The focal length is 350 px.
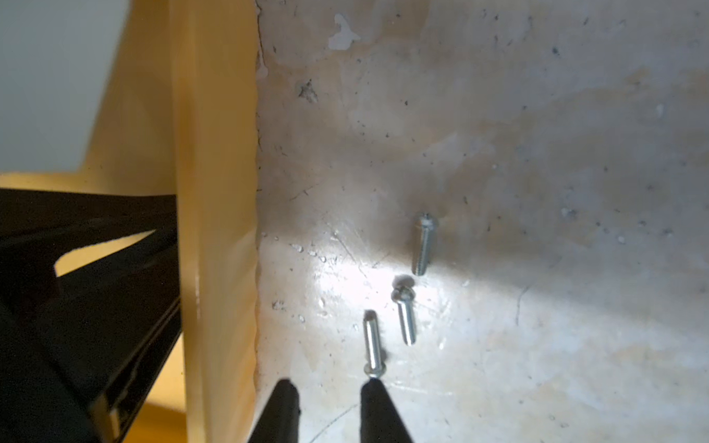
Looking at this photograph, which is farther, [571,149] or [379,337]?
[379,337]

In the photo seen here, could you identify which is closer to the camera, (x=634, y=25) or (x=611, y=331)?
(x=634, y=25)

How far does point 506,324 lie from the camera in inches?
5.85

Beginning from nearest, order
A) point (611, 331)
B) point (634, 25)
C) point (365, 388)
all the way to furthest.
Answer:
point (365, 388) < point (634, 25) < point (611, 331)

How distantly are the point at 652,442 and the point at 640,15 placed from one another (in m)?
0.146

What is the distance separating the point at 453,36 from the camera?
0.124 m

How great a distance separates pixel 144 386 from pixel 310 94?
0.355 ft

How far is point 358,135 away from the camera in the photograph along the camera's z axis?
13.5 centimetres

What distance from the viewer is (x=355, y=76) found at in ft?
0.424

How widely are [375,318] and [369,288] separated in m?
0.013

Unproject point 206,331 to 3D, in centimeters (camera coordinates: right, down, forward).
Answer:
(-4.1, 2.8, 9.3)

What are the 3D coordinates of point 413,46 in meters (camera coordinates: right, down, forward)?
(0.020, -0.058, 0.126)

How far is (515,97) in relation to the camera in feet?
0.419

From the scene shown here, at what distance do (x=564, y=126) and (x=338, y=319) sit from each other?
108mm

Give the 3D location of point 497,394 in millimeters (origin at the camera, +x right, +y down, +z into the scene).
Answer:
(57, 66, 157)

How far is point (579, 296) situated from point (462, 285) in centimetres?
4.1

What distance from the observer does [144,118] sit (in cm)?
13.9

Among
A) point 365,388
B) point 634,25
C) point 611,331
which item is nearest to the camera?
point 365,388

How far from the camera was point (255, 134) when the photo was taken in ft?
0.440

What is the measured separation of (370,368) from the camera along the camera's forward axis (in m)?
0.157

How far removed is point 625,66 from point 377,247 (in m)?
0.099

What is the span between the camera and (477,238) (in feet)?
0.463

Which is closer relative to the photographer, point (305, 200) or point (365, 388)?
point (365, 388)
